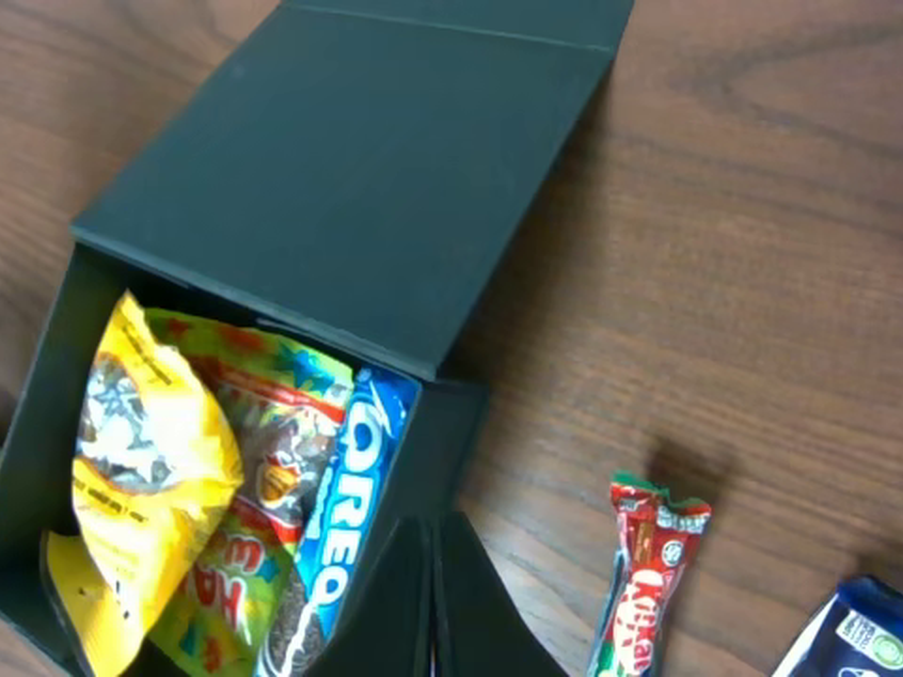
In which direction and by how much should the end effector translate sideways to align with the yellow packet at (158, 478), in millimetres? -> 127mm to the left.
how much further forward from the jaw tips to the yellow packet at (158, 478)
Use millimetres. -> Around 163mm.
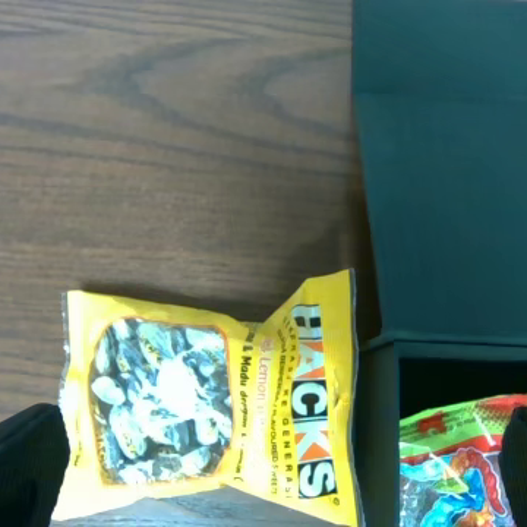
In which direction and by how much should the end effector translate sideways to align with the yellow packet at (207, 397), in millimetres? -> 35mm to the left.
how much further forward from the jaw tips to the yellow packet at (207, 397)
Use millimetres. -> Around 105mm.
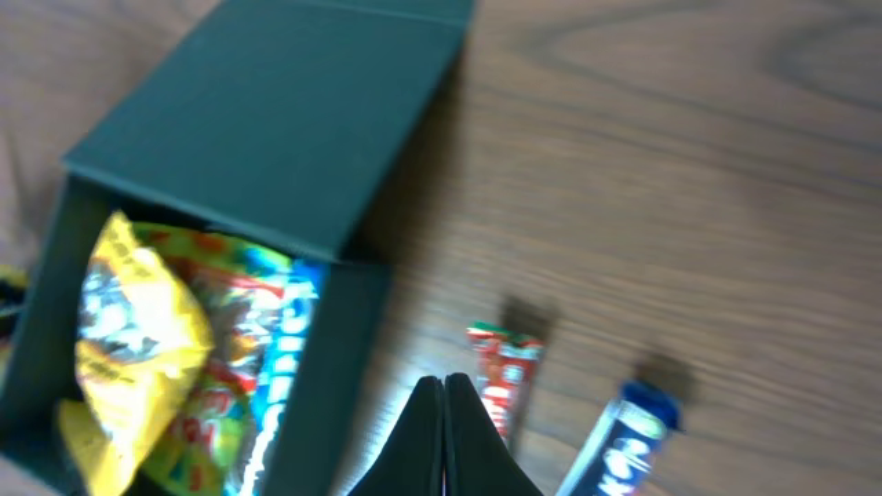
In which direction and by how much should the end effector translate sideways to align with the yellow packet at (145, 332), in millimetres? -> 182mm to the left.
how much further forward from the jaw tips to the yellow packet at (145, 332)
Use millimetres. -> Around 155mm.
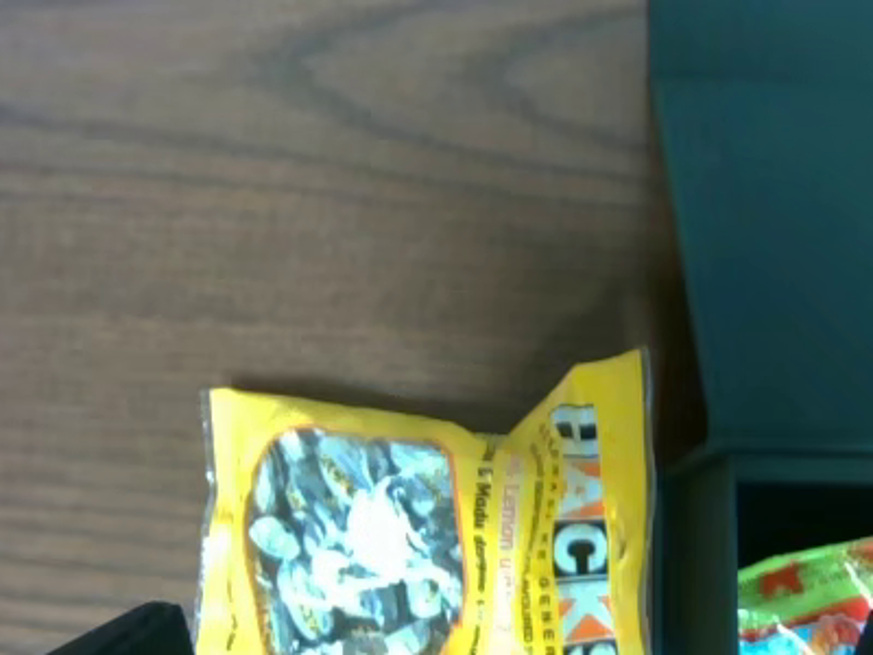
In which direction and by how much should the end effector translate sideways to align with the yellow packet at (426, 549), in millimetres? -> 28mm to the left.
how much further forward from the jaw tips to the yellow packet at (426, 549)
Use millimetres. -> Around 107mm.
